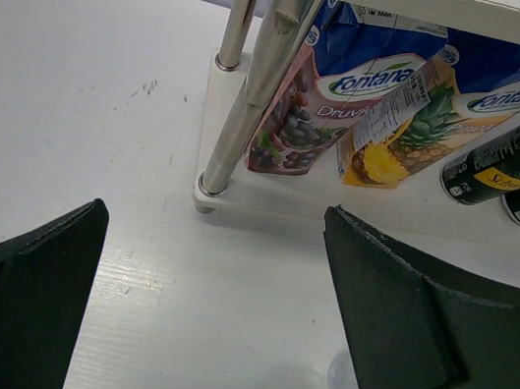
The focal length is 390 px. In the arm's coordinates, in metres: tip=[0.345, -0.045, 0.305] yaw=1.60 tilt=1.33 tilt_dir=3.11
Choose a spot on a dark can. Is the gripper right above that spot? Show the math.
Dark can: at (507, 164)
Where the gripper would land: (165, 299)
Offset right in the image ≈ 0.309 m
Offset up in the image ≈ 0.115 m
Image right, in the arm's axes = (cos(yaw), sin(yaw)) = (cos(1.60), sin(1.60)) = (-0.029, 1.000)
Image up, in the arm's axes = (-sin(yaw), cos(yaw)) = (-1.000, -0.029)
Move = offset right · image right + offset up · image up = 0.309 · (-0.029, 1.000) + 0.115 · (-1.000, -0.029) = (-0.124, 0.306) m
New position = tip + move = (0.345, -0.045) + (-0.124, 0.306) = (0.221, 0.261) m
Distance to move = √((-0.124)² + 0.306²) = 0.330 m
Lined up (within 0.02 m)? 0.330 ≥ 0.02, so no
